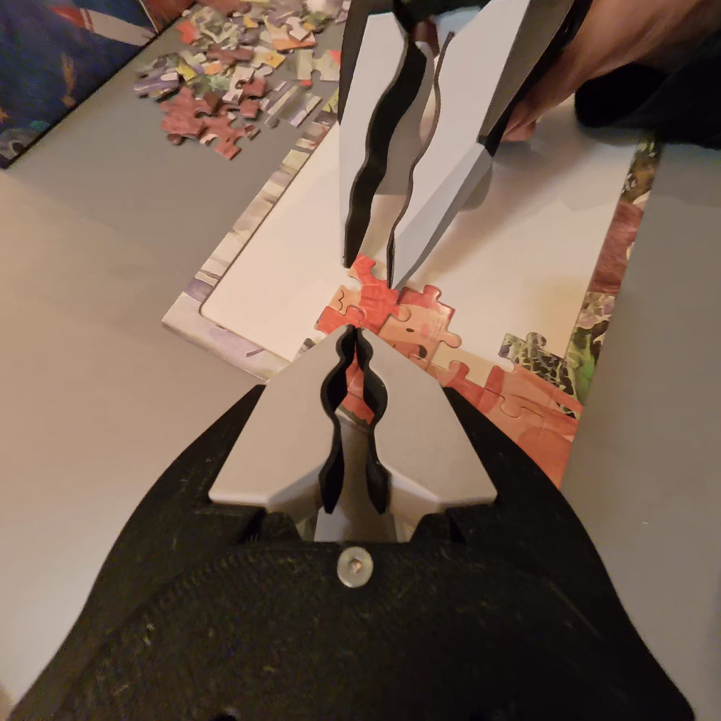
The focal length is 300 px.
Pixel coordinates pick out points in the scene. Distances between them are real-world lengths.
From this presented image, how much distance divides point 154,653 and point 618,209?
0.27 metres

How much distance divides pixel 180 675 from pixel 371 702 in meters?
0.03

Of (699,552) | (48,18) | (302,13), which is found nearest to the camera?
(699,552)

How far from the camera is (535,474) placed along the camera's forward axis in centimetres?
7.0

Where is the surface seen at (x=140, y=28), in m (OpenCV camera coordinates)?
(-0.157, -0.237, 0.216)

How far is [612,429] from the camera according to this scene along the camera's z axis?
0.496 feet

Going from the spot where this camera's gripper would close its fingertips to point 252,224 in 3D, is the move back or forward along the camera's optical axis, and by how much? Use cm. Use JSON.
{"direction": "forward", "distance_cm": 2.9}

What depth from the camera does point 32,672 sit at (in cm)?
12.1

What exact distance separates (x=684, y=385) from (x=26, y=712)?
0.24 meters

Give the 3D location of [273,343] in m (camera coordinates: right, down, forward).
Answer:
(-0.046, -0.009, 0.162)

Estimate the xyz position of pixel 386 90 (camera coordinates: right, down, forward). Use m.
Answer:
(0.011, -0.113, 0.127)

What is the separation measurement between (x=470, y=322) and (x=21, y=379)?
0.773 ft

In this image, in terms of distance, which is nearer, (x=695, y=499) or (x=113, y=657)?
(x=113, y=657)

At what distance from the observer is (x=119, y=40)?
20.9 centimetres

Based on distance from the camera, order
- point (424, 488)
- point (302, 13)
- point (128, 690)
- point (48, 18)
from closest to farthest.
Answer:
point (128, 690), point (424, 488), point (48, 18), point (302, 13)

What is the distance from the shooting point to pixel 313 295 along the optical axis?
17.0cm

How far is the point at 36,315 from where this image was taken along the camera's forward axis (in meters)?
0.16

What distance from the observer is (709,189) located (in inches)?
7.61

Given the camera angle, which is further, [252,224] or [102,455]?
[252,224]

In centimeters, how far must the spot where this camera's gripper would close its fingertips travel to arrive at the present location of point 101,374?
13.5

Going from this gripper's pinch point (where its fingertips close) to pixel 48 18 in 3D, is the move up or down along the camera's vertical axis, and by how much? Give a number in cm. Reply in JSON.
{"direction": "up", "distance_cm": 18.8}

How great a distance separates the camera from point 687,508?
14.1 cm

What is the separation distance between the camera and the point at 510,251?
0.588 ft

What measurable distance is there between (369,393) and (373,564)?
6.3 cm

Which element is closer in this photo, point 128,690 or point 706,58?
point 128,690

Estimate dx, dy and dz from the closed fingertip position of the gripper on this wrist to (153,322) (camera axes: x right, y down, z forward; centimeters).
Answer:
(-11.2, -0.6, 1.1)

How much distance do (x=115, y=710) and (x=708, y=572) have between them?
0.21m
